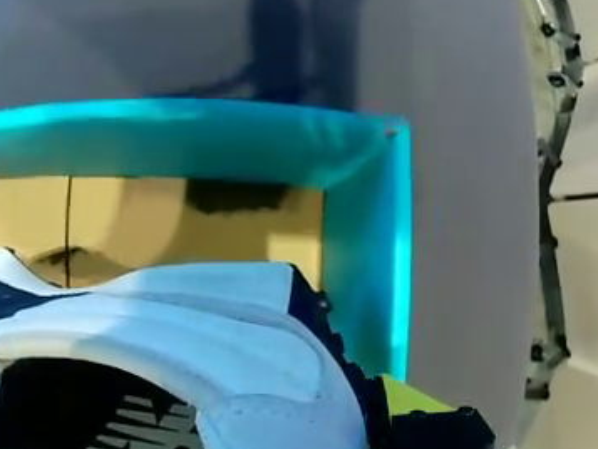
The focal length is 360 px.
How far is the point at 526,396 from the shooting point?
1102 millimetres

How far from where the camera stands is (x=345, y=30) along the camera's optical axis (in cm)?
29.2

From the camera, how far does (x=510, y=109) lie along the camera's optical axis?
318 millimetres

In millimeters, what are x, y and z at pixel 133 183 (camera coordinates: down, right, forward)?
(-33, -131, 256)

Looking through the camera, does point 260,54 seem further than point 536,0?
No

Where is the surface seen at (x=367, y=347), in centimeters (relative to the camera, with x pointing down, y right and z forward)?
(6.2, 3.3, 16.7)

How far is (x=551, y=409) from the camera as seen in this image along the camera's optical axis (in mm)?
1000

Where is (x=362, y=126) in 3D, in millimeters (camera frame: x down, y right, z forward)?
(-41, 26, 142)

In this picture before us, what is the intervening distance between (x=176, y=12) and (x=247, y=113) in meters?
0.22

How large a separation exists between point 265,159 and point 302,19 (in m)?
0.17

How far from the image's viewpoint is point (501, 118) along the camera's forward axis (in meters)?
0.32

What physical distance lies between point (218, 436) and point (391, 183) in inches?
4.69

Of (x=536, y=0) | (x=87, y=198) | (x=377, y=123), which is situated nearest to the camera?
(x=377, y=123)

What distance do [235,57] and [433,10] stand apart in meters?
0.21

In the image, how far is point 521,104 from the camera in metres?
0.32

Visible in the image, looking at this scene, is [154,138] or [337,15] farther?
[337,15]

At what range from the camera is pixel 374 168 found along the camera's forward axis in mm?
169

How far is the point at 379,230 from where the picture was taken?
6.29 inches

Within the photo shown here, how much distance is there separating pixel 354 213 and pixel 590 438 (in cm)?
133.9

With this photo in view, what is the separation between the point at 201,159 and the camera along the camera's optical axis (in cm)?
20.8

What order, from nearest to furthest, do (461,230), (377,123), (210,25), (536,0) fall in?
(377,123)
(210,25)
(461,230)
(536,0)

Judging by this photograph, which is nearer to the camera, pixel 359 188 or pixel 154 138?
pixel 154 138
